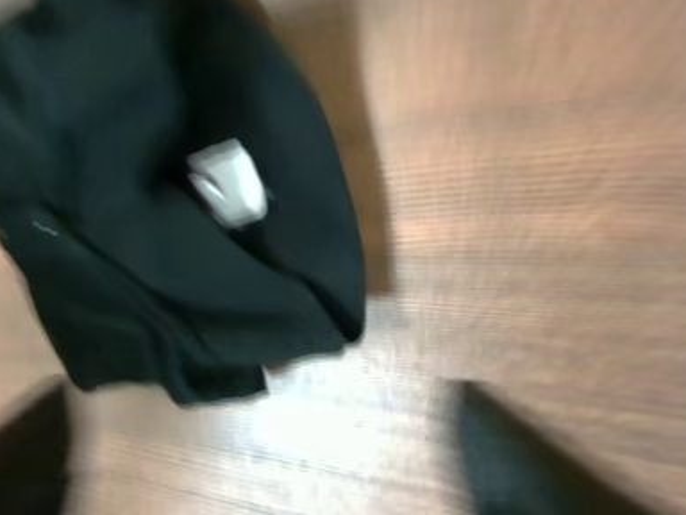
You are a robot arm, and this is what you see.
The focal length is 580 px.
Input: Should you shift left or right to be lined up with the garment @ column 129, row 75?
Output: left
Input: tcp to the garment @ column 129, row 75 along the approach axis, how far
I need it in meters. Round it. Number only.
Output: 0.17
